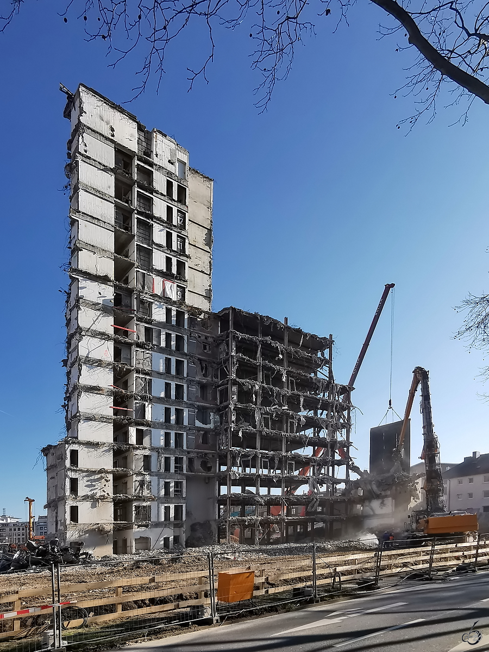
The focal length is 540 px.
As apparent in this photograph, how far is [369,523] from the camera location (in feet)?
219

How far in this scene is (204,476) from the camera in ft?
185

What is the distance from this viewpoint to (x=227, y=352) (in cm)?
5975

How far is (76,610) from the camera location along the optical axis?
47.0 feet

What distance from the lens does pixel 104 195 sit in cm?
5362

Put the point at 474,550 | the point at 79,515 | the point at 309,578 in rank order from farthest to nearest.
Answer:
the point at 79,515
the point at 474,550
the point at 309,578

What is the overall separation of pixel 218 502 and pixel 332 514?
57.1 ft

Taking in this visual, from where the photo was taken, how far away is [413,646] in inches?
377

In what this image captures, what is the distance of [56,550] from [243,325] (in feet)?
108

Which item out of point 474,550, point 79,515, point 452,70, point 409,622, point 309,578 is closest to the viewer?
point 452,70

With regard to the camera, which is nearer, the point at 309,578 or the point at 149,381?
the point at 309,578

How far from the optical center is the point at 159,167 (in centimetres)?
6088

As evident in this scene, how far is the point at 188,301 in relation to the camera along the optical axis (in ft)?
203

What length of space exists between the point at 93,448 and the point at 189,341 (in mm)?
16666

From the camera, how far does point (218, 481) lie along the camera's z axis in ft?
190

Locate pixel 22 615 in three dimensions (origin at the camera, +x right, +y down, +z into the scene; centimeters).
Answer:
(-435, 567, 1054)

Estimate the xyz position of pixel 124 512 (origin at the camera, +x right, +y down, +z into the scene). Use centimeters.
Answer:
(-1107, 1725, 4981)

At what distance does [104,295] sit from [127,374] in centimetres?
802

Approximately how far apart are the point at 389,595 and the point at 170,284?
4637 cm

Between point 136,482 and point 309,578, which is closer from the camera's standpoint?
point 309,578

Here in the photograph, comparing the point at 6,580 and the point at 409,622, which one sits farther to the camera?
the point at 6,580

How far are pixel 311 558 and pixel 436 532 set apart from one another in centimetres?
2012

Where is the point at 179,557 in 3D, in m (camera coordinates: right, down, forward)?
(-4.78, 17.02, 39.69)
